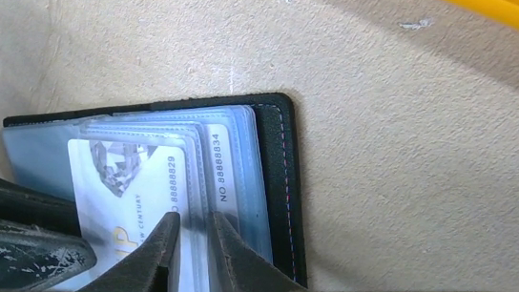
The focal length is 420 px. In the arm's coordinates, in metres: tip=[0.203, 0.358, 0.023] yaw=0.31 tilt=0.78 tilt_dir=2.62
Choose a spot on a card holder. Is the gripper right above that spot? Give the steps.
Card holder: pixel (273, 108)
Where the gripper would land: (199, 216)
Error right in the image ≈ 0.024 m
Error up in the image ≈ 0.042 m
Image right, in the arm's axes = (cos(yaw), sin(yaw)) = (cos(0.31), sin(0.31)) = (0.952, 0.305)
Image up, in the arm's axes = (-sin(yaw), cos(yaw)) = (-0.305, 0.952)
Move = error right × image right + error up × image up = 0.024 × (0.952, 0.305) + 0.042 × (-0.305, 0.952) = (0.010, 0.047) m
Goal = tip + move = (0.203, 0.358) + (0.010, 0.047) = (0.213, 0.405) m
Length of the move = √(0.010² + 0.047²) = 0.048 m
Lined up (within 0.02 m)? 0.048 ≥ 0.02, so no
